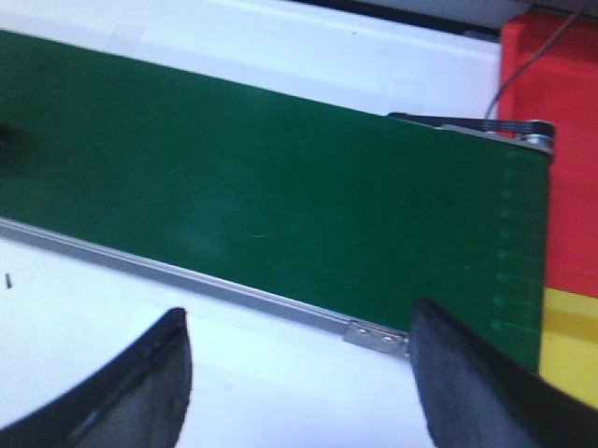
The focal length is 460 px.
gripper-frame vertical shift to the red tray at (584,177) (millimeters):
down 39
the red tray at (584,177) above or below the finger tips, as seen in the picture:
above
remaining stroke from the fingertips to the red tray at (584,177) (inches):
11
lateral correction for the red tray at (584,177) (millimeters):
right 240
